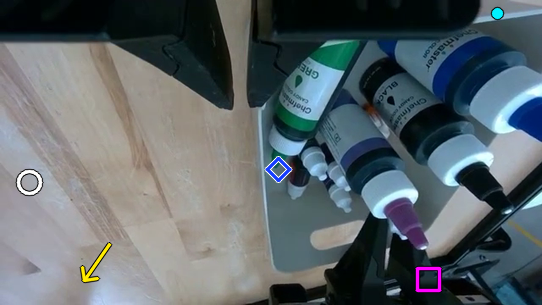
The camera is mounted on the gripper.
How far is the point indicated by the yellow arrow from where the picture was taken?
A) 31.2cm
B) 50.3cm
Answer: A)
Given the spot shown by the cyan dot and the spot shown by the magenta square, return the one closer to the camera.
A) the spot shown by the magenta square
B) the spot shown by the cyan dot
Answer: B)
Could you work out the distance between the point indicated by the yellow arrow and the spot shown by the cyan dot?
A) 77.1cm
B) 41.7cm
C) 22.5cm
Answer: B)
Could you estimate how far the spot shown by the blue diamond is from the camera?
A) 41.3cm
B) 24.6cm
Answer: B)
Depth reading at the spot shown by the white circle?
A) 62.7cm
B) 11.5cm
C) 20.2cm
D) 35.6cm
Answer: C)
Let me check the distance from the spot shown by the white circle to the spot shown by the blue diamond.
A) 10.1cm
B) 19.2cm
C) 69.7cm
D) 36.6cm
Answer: B)
